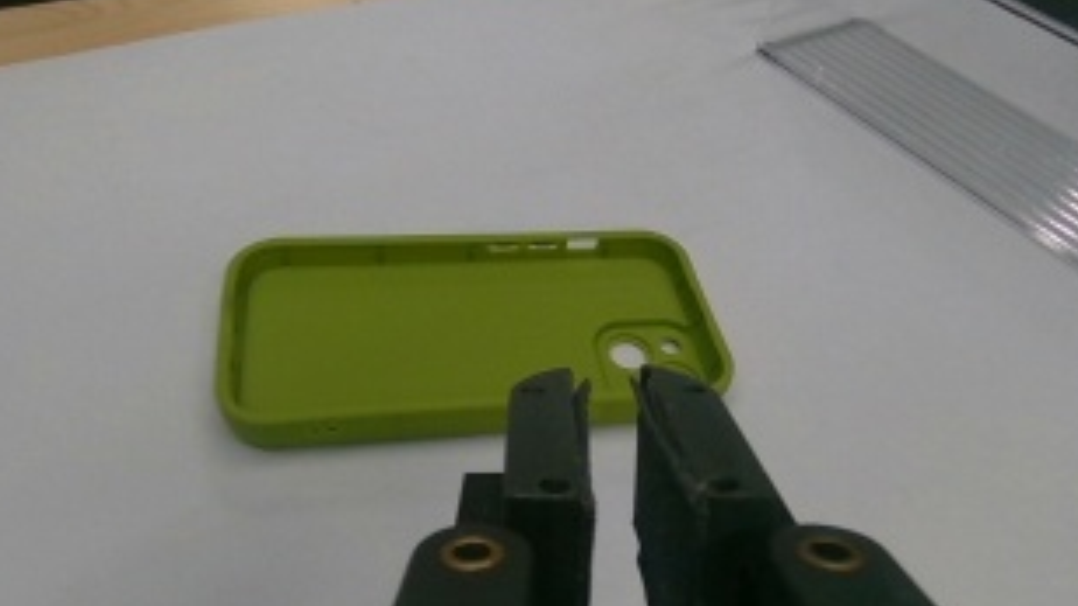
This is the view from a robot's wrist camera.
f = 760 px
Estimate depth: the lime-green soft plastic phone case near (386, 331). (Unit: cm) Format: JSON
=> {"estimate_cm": 24.6}
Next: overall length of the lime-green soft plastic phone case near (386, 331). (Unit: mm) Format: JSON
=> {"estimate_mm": 157}
